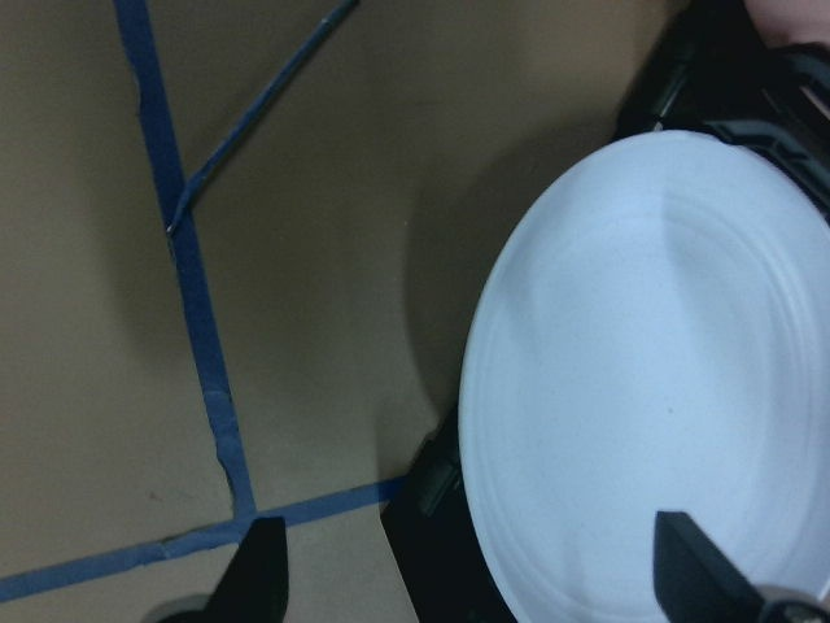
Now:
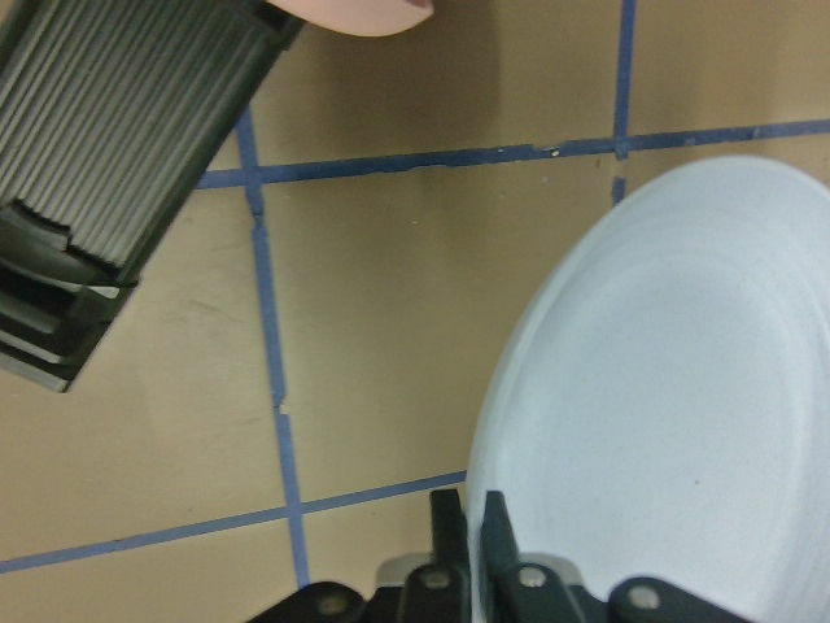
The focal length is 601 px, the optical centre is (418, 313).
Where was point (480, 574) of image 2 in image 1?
on the gripper
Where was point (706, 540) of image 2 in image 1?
out of view
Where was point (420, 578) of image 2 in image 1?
on the gripper
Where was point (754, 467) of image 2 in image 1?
out of view
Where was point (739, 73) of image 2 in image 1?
out of view
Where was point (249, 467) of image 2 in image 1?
out of view
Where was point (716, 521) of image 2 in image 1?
out of view
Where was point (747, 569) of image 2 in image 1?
out of view
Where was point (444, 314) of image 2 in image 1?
out of view
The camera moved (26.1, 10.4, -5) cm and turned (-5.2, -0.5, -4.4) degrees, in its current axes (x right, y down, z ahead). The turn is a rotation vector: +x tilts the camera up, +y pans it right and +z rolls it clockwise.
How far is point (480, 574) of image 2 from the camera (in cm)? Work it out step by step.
Same point in image 1: it moves with the camera, so can't triangulate
Depth ≈ 13.3 cm
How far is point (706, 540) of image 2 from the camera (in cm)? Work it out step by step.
Same point in image 1: out of view, so can't triangulate
Depth ≈ 21.7 cm
